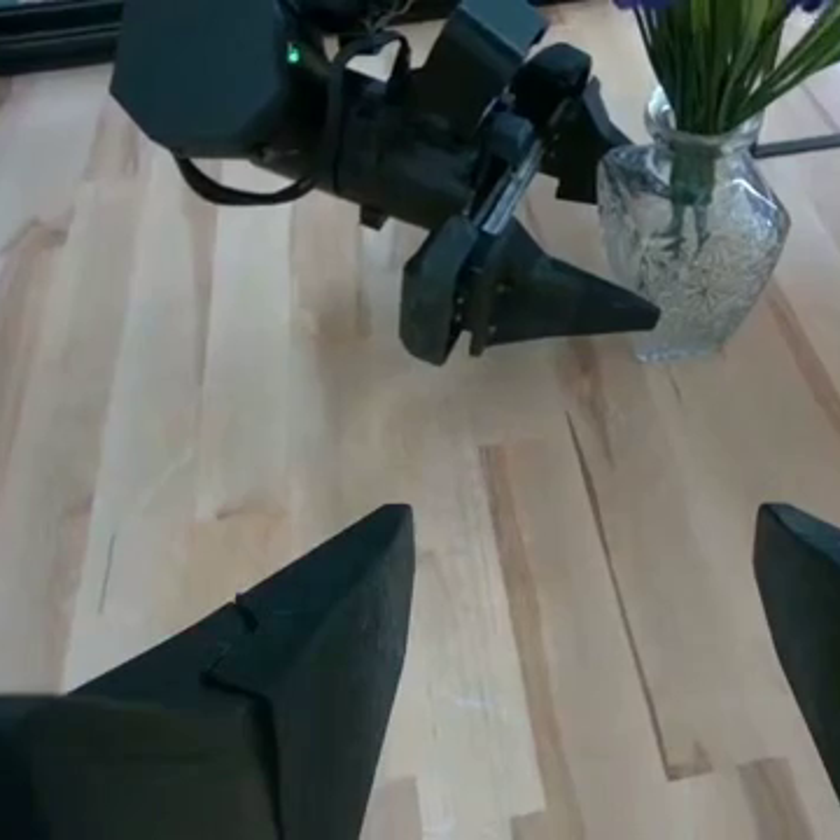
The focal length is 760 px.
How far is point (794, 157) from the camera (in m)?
0.477
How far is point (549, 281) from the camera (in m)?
0.307
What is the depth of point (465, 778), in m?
0.268
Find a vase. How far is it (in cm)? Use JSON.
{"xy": [687, 201], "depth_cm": 30.0}
